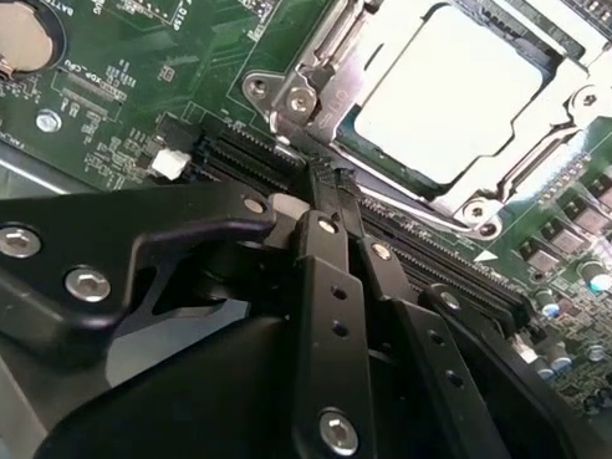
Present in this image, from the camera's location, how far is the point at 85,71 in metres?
0.146

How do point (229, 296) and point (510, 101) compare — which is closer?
point (229, 296)

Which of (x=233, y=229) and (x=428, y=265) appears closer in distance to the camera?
(x=233, y=229)

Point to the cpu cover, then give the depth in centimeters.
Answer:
[540, 161], 15.5 centimeters

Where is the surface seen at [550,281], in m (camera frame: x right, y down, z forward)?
(0.092, 0.020, 0.189)

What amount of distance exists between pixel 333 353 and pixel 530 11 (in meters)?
0.112

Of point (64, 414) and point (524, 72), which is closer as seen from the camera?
point (64, 414)

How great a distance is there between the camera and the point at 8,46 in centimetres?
13.7

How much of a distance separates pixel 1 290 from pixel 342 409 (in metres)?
0.048

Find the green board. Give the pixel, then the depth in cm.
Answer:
(143, 61), 14.4 cm

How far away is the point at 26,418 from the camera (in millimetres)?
61

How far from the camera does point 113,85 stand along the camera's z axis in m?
0.148

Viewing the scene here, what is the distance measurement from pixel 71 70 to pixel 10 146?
3.8 centimetres

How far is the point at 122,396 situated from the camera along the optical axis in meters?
0.061

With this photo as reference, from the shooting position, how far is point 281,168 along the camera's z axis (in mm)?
162

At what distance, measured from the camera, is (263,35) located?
0.458ft

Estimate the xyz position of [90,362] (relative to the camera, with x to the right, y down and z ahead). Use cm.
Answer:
(-3.0, 1.9, 6.9)

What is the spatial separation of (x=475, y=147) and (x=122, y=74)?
4.31 inches

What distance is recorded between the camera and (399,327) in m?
0.097
